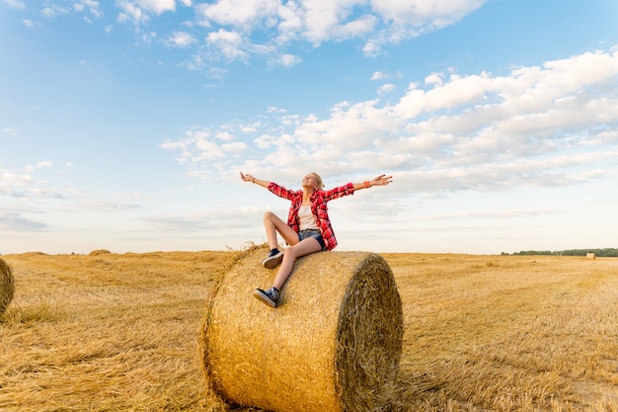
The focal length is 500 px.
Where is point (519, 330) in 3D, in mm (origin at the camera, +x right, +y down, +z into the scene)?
(3380, 1995, 7957)

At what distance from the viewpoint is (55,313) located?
9.26 meters

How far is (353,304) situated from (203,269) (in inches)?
617

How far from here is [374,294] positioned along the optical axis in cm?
510

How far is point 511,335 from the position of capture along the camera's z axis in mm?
7641

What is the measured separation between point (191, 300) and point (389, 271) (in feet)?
23.0

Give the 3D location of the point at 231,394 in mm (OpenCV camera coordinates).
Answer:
(-747, 1817, 4781)

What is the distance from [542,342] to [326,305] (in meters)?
4.41

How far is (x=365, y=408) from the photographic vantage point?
4598 mm

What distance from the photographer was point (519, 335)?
25.0 ft

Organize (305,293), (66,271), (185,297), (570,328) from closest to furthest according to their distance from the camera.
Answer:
(305,293), (570,328), (185,297), (66,271)

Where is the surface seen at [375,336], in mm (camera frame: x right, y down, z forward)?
(695, 1358, 5172)

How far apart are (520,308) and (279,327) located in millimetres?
7635

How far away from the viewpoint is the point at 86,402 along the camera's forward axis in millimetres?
4793

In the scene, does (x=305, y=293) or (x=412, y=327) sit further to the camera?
(x=412, y=327)

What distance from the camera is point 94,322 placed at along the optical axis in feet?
27.5

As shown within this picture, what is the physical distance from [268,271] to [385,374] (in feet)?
5.51

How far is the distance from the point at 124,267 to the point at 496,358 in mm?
16013

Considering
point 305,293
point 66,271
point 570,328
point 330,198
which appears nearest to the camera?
point 305,293

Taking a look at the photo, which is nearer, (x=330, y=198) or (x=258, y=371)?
(x=258, y=371)

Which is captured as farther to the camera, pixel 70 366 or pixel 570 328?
pixel 570 328

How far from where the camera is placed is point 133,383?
5.25m

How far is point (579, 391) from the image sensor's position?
5250mm
